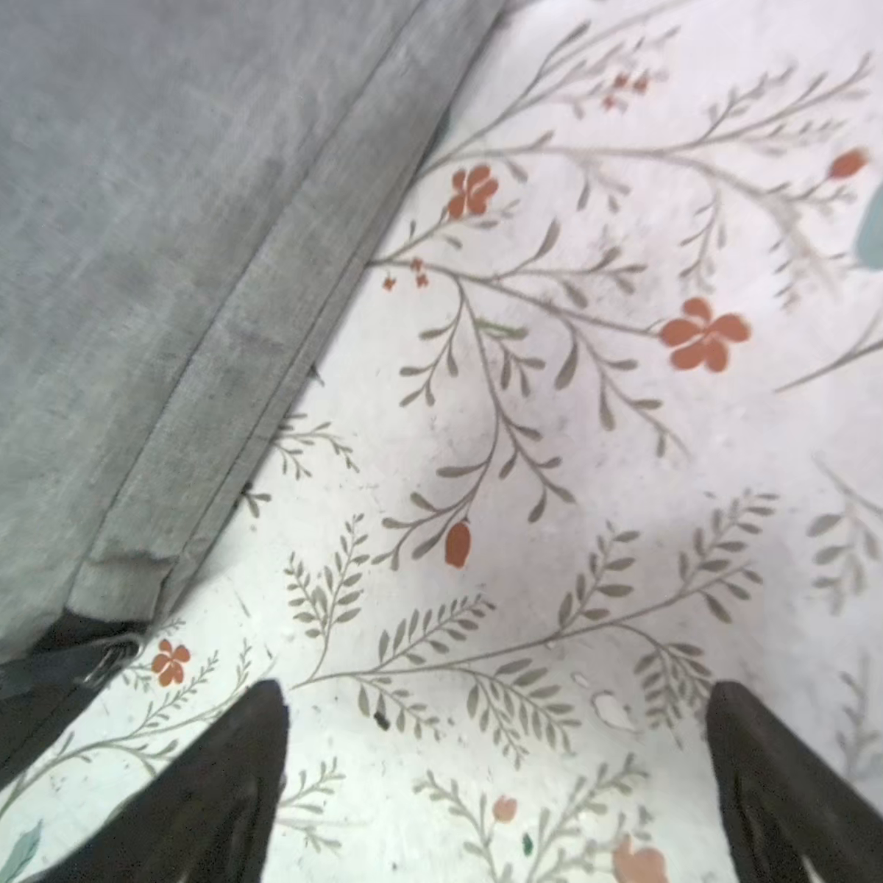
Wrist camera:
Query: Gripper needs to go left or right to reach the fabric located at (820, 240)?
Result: Right.
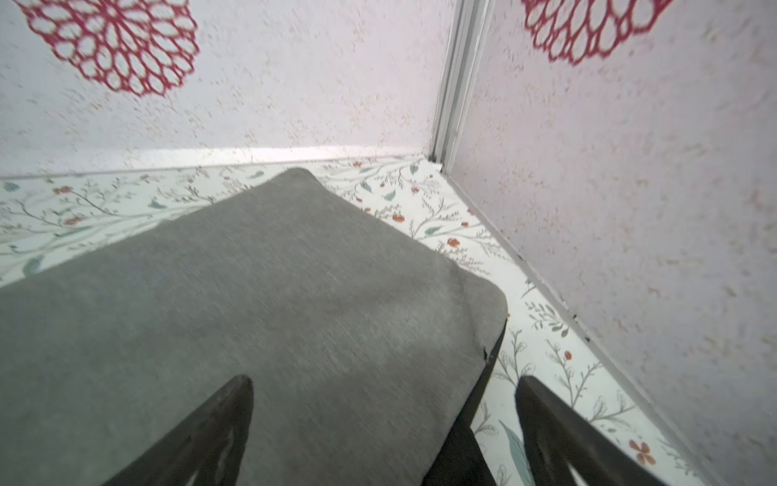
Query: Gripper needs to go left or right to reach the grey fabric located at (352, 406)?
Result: Left.
